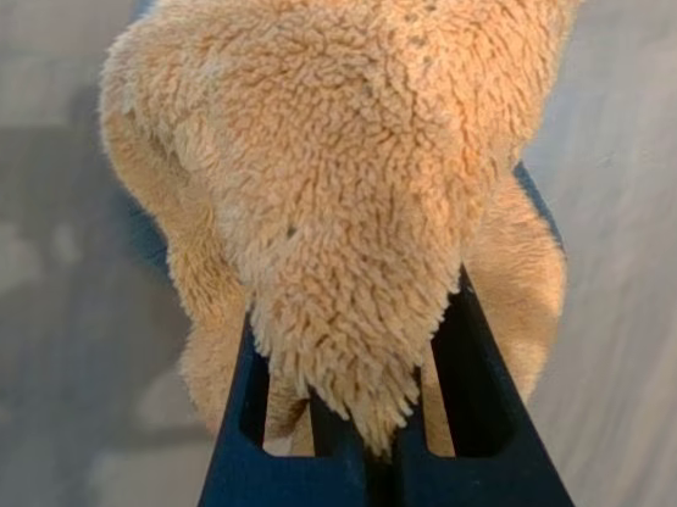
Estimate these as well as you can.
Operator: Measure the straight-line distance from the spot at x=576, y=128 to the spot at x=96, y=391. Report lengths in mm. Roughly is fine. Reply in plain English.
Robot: Somewhere around 162 millimeters.
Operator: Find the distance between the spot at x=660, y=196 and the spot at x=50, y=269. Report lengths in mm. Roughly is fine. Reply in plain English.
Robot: Close to 184 millimeters.
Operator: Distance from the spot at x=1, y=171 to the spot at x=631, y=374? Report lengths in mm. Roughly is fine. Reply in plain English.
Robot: About 206 millimeters.
